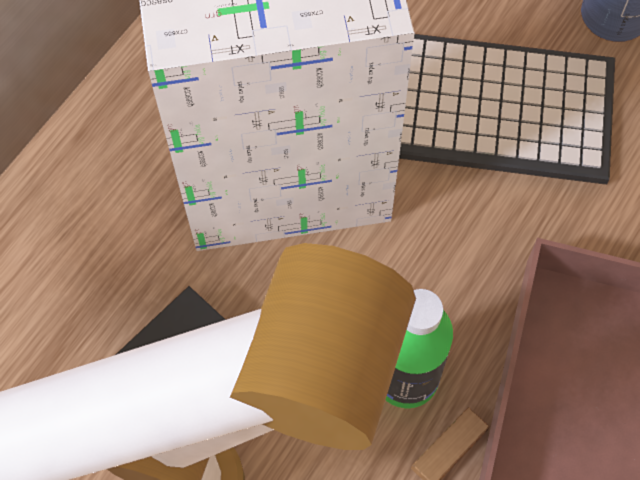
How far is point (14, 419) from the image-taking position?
499mm

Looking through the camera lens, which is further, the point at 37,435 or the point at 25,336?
the point at 25,336

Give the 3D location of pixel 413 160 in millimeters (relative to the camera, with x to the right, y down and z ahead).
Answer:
(85, -73, 1032)

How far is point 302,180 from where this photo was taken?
0.91m

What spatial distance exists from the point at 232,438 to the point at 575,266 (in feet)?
1.53

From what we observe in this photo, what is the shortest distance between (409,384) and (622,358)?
20.1 cm

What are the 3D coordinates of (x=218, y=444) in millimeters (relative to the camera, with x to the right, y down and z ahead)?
(-55, 111, 616)

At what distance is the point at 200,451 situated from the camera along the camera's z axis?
648mm

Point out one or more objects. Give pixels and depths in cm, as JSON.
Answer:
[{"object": "box", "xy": [280, 111], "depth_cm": 80.2}]

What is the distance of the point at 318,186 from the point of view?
921 millimetres

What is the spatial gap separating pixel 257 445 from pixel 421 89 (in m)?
0.36

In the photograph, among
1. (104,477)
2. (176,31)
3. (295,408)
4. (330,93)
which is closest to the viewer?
(295,408)

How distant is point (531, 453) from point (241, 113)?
370mm

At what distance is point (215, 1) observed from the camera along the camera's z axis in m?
0.75

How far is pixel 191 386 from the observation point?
1.554ft

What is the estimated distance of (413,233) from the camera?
1.00m

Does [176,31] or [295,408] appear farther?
[176,31]

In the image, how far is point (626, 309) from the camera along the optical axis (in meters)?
0.97
